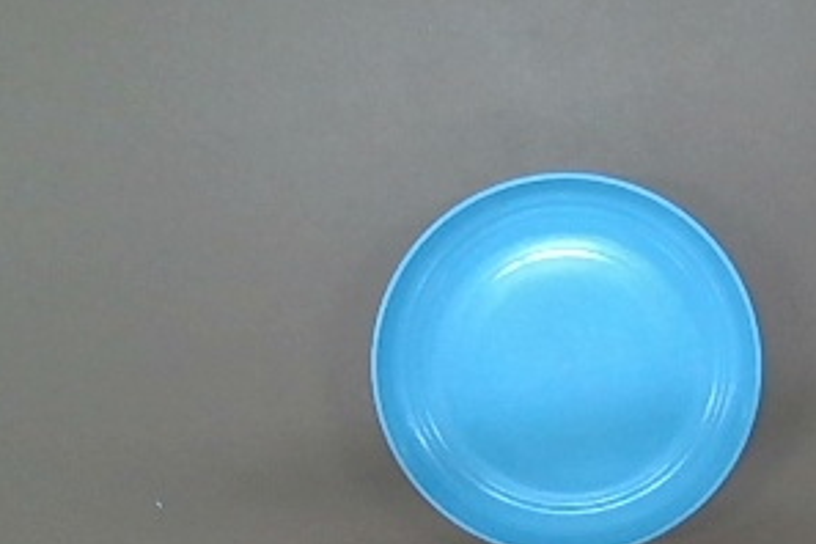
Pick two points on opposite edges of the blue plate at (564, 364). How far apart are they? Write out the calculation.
Actual size ≈ 19.8 cm
Opposite edges: (372, 366), (762, 366)
Size in the image = 762 - 372 = 390 px
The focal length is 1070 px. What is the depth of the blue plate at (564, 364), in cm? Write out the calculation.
Depth = focal length * actual size / size in the image = 1070 * 19.8 / 390 = 54.3 cm
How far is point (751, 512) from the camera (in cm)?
57.6
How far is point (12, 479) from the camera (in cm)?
56.9
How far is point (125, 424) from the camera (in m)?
0.565
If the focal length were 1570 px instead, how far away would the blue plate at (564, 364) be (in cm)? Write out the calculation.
Depth = focal length * actual size / size in the image = 1570 * 19.8 / 390 = 79.7 cm
